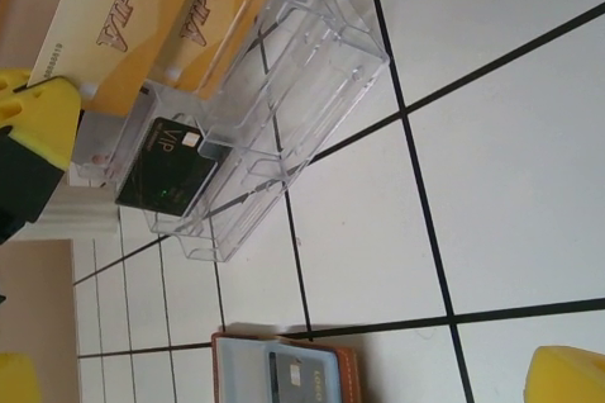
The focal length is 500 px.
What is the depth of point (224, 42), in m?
0.28
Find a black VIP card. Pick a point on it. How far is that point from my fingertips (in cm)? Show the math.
Where the fingertips would meet: at (280, 376), depth ≈ 9.3 cm
Black VIP card: at (170, 172), depth ≈ 33.3 cm
Ahead = object depth - fingertip depth = 33.3 - 9.3 = 24.0 cm
Right of the fingertips ≈ -6.8 cm
Down from the fingertips ≈ -4.7 cm
Distance = √(ahead² + right² + down²) = √(24.0² + (-6.8)² + (-4.7)²) = 25.4 cm
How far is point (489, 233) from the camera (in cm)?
20.8
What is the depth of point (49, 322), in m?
0.73
